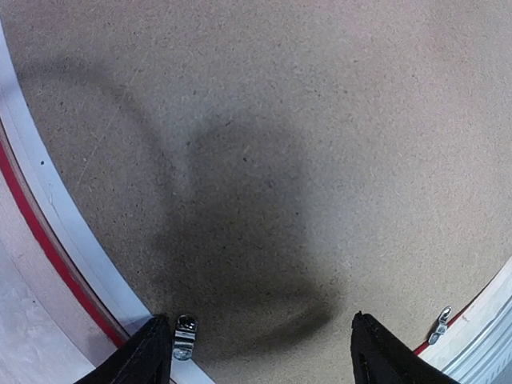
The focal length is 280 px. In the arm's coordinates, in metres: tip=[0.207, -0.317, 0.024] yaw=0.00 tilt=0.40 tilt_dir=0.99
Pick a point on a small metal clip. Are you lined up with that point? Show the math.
Small metal clip: pixel (442, 327)
Where the gripper would land: (257, 326)
Error right in the image ≈ 0.104 m
Error up in the image ≈ -0.031 m
Image right, in the arm's axes = (cos(yaw), sin(yaw)) = (cos(0.00), sin(0.00)) = (1.000, 0.000)
Image up, in the arm's axes = (-sin(yaw), cos(yaw)) = (0.000, 1.000)
Move = error right × image right + error up × image up = 0.104 × (1.000, 0.000) + (-0.031) × (0.000, 1.000) = (0.104, -0.031) m
Target = tip + move = (0.207, -0.317) + (0.104, -0.031) = (0.311, -0.348) m
Length of the move = √(0.104² + (-0.031)²) = 0.109 m
Lined up (within 0.02 m)? 0.109 ≥ 0.02, so no
